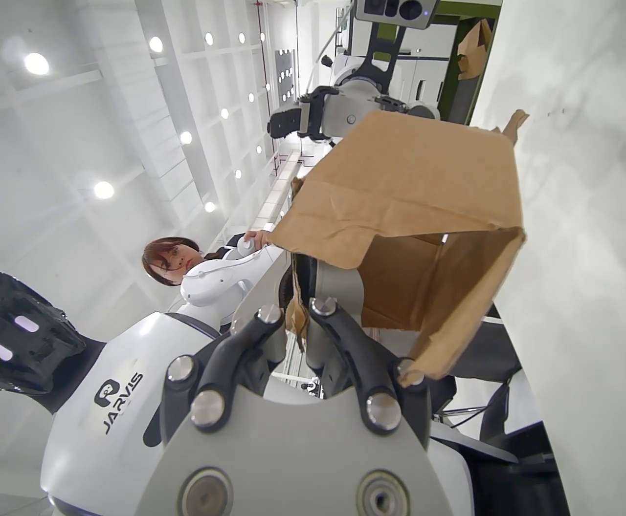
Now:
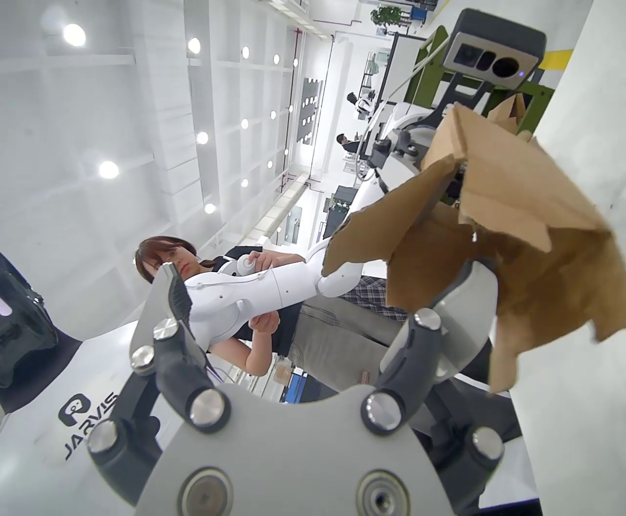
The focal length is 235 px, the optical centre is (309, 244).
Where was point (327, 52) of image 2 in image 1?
[293, 17]
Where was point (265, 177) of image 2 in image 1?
[257, 163]
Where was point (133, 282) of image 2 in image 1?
[154, 292]
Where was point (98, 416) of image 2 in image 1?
[127, 394]
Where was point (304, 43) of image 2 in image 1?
[267, 14]
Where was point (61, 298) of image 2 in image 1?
[92, 319]
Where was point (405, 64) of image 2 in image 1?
hidden
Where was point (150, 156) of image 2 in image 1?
[140, 167]
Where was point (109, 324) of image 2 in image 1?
hidden
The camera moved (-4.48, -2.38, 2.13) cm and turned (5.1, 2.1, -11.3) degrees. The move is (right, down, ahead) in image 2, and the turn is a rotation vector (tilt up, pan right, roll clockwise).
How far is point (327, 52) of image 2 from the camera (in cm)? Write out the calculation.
Match in image 1: (293, 17)
Lens distortion: too large to triangulate
Depth by eye ≈ 504.5 cm
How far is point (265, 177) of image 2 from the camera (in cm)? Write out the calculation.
Match in image 1: (257, 163)
Lens distortion: small
Without the rotation = (257, 163) rotated by (-5.1, -2.1, 11.3) degrees = (264, 176)
Disparity in x = 264 - 265 = -1 px, too small to triangulate
Depth by eye ≈ 606.3 cm
